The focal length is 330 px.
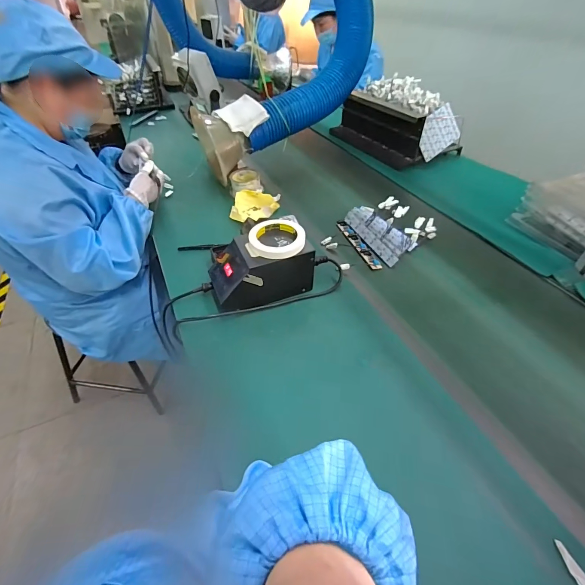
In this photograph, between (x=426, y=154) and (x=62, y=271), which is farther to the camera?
(x=426, y=154)

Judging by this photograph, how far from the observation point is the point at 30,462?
1.127m

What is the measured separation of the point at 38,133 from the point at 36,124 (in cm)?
2.6

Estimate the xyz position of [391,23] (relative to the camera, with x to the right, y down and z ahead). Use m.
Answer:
(0.511, -1.400, 1.686)

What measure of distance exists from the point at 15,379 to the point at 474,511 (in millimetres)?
1668

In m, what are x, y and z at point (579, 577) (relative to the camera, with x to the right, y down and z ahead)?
(0.300, 0.297, 0.372)

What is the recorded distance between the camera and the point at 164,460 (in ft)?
3.912

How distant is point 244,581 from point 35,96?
89.7cm

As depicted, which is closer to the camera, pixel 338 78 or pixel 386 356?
pixel 386 356

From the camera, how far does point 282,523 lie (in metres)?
0.170

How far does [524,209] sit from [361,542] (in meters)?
0.954

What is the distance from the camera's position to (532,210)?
2.792 ft

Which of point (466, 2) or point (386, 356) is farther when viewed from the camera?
point (466, 2)

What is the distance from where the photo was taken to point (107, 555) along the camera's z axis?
24.4 centimetres

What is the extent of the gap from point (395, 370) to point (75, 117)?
0.852 metres

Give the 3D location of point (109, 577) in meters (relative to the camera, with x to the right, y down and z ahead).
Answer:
(-0.134, 0.207, 0.241)

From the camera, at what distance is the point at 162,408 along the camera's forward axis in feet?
4.053

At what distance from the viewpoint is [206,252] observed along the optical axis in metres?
0.755

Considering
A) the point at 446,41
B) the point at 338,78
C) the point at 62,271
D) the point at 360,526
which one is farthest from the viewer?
the point at 446,41

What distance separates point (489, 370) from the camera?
57.1 centimetres

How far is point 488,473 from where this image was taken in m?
0.426

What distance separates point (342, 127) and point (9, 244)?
1178 mm

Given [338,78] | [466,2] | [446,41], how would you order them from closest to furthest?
[338,78], [466,2], [446,41]
